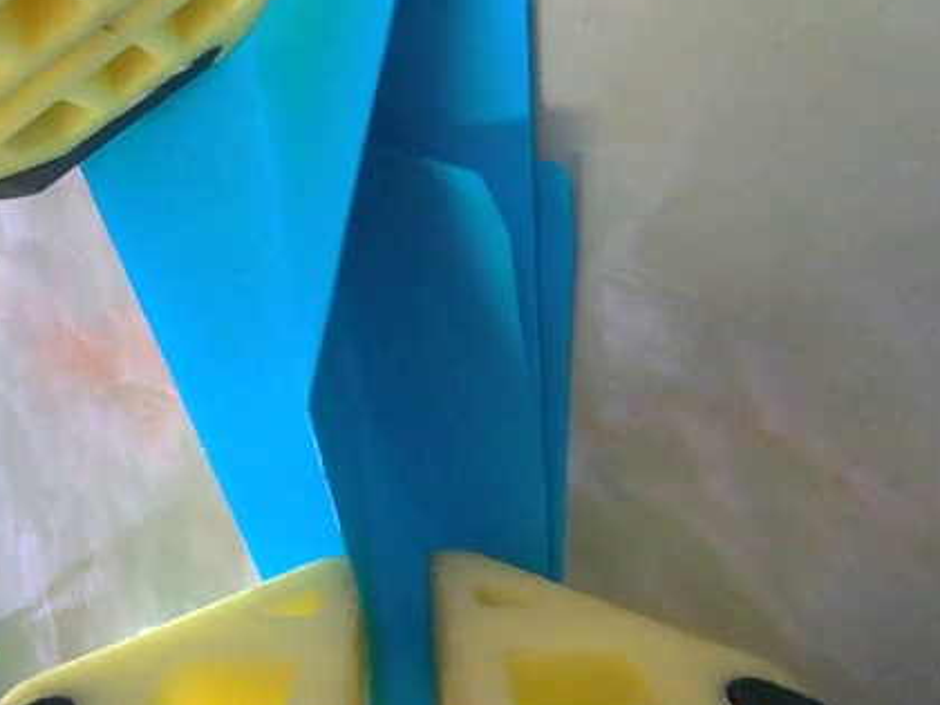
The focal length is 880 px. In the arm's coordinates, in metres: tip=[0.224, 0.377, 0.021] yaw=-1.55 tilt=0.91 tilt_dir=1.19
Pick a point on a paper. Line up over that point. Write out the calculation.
Paper: at (433, 296)
Spot straight below the gripper: (398, 593)
Error right in the image ≈ 0.002 m
Error up in the image ≈ 0.031 m
Image right, in the arm's axes = (cos(yaw), sin(yaw)) = (cos(-1.55), sin(-1.55)) = (0.021, -1.000)
Image up, in the arm's axes = (-sin(yaw), cos(yaw)) = (1.000, 0.021)
Move = error right × image right + error up × image up = 0.002 × (0.021, -1.000) + 0.031 × (1.000, 0.021) = (0.031, -0.001) m
Goal = tip + move = (0.224, 0.377) + (0.031, -0.001) = (0.255, 0.376) m
Distance to move = √(0.031² + (-0.001)²) = 0.031 m
Lined up to begin with (within 0.02 m)? 0.031 ≥ 0.02, so no
